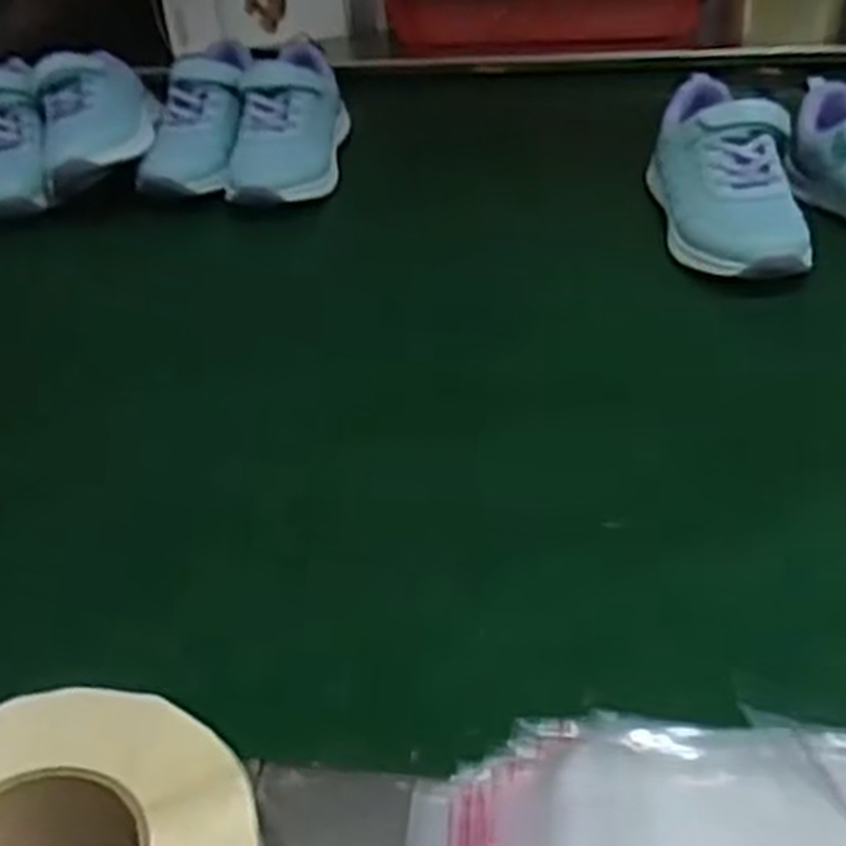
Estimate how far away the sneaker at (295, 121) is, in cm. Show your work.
Edges: (296, 39), (295, 202)
Real size across the view ≈ 13.5 cm
Apparent size = sqrt((296 - 295)^2 + (202 - 39)^2) = 163 px
Focal length ≈ 1150 px
Depth = focal length * real size / apparent size = 1150 * 13.5 / 163 = 95.2 cm
